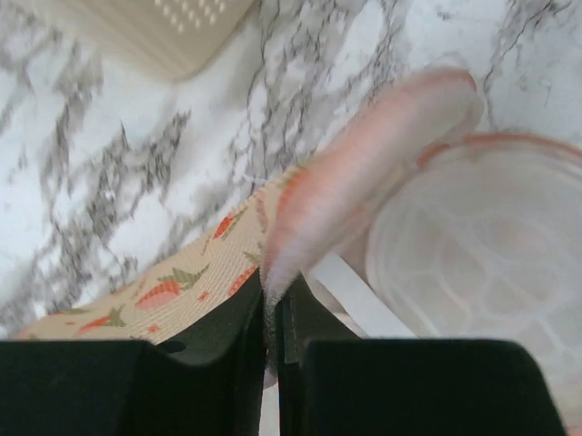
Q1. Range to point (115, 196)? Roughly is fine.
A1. Somewhere near 31 centimeters.

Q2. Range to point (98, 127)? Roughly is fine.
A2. Somewhere near 32 centimeters.

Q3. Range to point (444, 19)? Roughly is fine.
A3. Somewhere near 28 centimeters.

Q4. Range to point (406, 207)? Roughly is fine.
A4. Somewhere near 25 centimeters.

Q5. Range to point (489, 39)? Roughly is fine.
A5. Somewhere near 27 centimeters.

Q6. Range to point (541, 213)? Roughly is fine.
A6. Somewhere near 24 centimeters.

